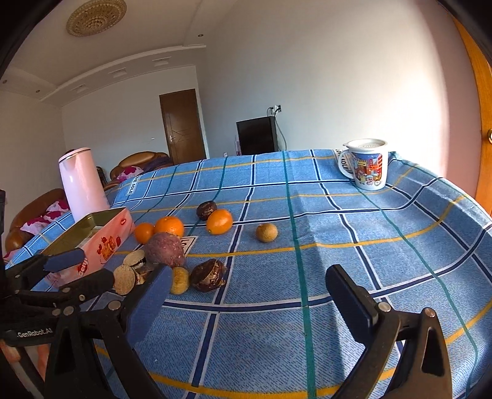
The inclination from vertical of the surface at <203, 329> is 90°.
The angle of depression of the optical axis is 23°.
